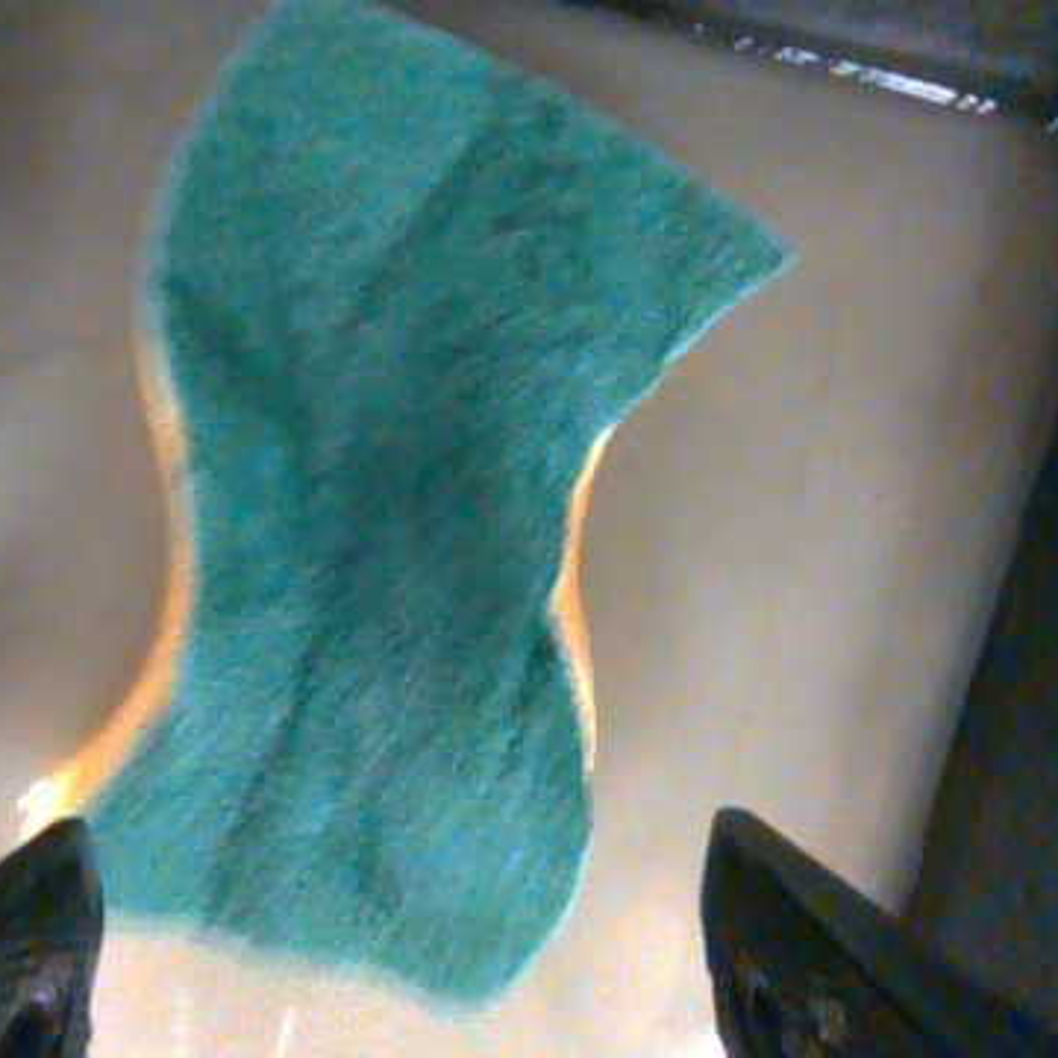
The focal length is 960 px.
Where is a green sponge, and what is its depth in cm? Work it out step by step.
Pixel: (442, 268)
Endpoints: (239, 938), (522, 75)
Size in pixels = √((522 − 239)² + (938 − 75)²) = 908 px
Physical size ≈ 11.3 cm
Distance = focal length × physical size ÷ size in pixels = 960 × 11.3 ÷ 908 = 11.9 cm
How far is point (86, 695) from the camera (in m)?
0.15
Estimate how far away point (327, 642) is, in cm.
12.0
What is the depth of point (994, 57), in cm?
13.1
